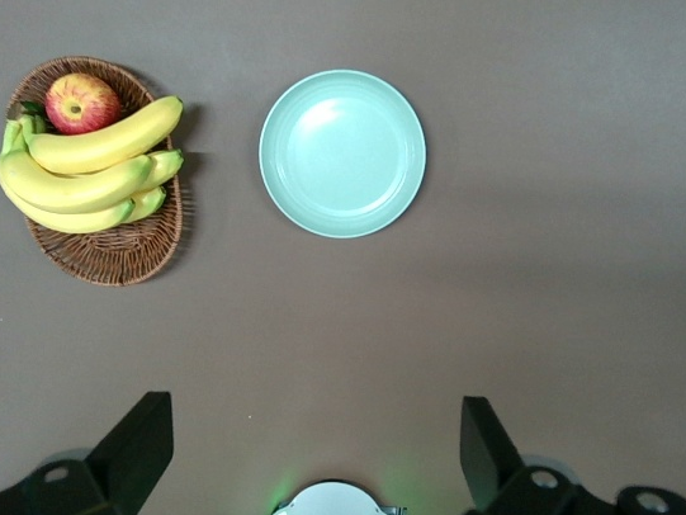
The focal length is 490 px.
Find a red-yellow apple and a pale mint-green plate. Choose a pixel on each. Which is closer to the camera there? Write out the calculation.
Red-yellow apple: at (81, 102), depth ~ 53.2 cm
Pale mint-green plate: at (341, 155), depth ~ 60.6 cm
Depths: 53.2 < 60.6
Closer to the camera: red-yellow apple
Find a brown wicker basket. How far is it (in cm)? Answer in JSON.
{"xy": [104, 246], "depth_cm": 64.1}
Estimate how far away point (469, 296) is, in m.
0.648
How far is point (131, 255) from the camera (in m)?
0.637
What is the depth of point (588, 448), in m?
0.696
